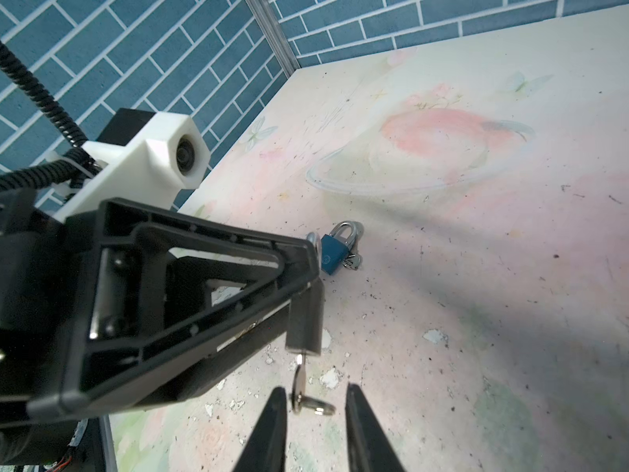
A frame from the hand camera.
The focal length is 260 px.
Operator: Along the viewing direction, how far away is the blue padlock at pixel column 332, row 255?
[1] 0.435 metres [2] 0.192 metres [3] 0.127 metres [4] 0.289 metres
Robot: 4
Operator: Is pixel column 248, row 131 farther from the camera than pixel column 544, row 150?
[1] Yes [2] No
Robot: 1
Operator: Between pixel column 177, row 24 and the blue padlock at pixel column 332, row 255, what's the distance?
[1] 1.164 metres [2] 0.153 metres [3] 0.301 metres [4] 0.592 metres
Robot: 4
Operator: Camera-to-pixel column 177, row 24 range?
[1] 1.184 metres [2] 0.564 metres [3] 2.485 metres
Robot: 2
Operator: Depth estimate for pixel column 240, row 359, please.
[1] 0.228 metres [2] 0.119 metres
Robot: 2
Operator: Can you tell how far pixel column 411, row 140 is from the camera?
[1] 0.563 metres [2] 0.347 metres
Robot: 2
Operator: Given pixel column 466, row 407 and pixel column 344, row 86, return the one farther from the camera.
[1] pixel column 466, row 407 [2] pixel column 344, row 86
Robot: 2
